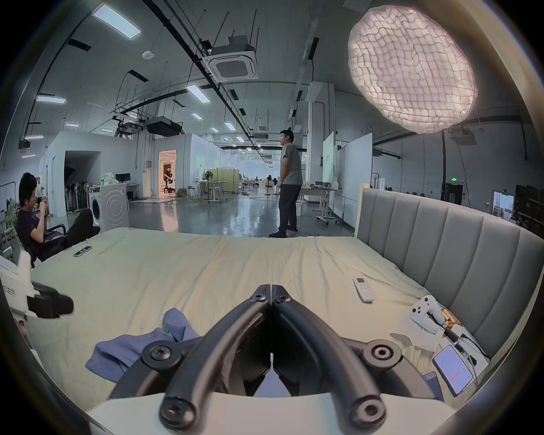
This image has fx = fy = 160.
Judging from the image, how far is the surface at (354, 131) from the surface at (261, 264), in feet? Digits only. 26.0
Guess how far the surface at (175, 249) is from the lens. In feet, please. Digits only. 2.5
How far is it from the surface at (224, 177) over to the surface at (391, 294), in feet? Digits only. 22.7
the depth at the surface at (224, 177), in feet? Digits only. 21.6
